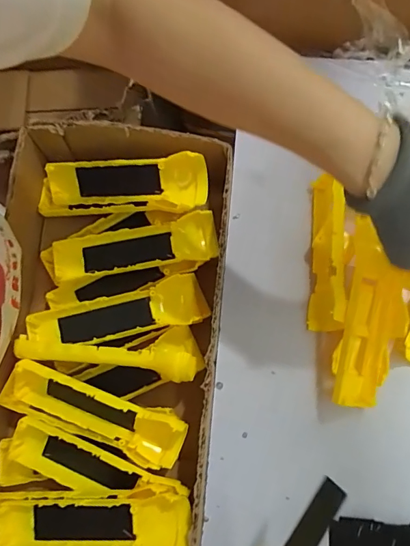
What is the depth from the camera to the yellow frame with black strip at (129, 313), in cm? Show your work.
Opposite edges: (28, 337), (201, 289)
Actual size across the view: about 17.6 cm
Size in the image = sqrt((201 - 28)^2 + (337 - 289)^2) = 180 px
Focal length: about 430 px
Depth = focal length * actual size / size in the image = 430 * 17.6 / 180 = 42.0 cm
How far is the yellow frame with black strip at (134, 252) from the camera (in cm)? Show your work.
Opposite edges: (52, 269), (216, 234)
Actual size across the view: about 17.3 cm
Size in the image = sqrt((216 - 52)^2 + (269 - 234)^2) = 168 px
Depth = focal length * actual size / size in the image = 430 * 17.3 / 168 = 44.3 cm
